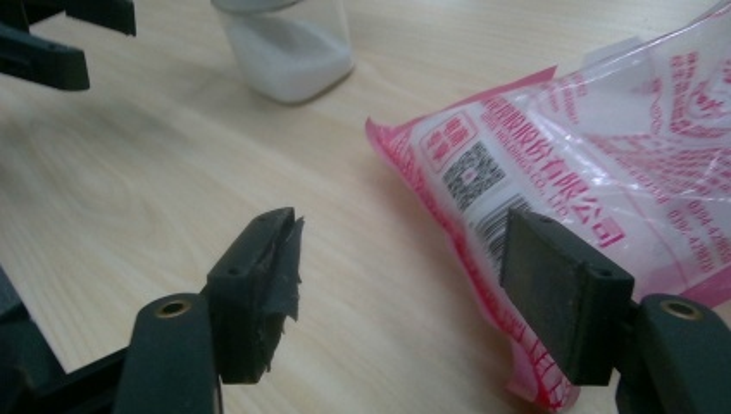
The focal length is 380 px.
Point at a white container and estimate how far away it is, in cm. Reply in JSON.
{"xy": [285, 33], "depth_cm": 23.2}
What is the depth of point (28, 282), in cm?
19.7
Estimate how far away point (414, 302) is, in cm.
15.8
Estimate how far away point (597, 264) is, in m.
0.064
